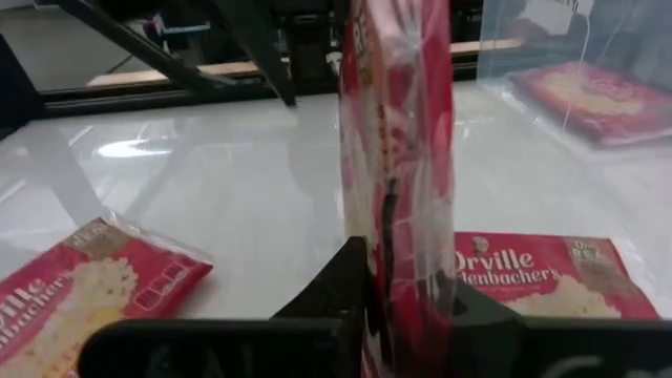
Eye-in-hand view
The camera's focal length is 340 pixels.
Which one is farther, camera-wise: point (315, 144) or point (418, 268)? Point (315, 144)
Answer this for the image: point (181, 135) closer to the camera than point (245, 232)? (Y/N) N
what depth is point (307, 124) at
[mm] 372 mm
point (475, 219) vs point (274, 147), which is further away Point (274, 147)
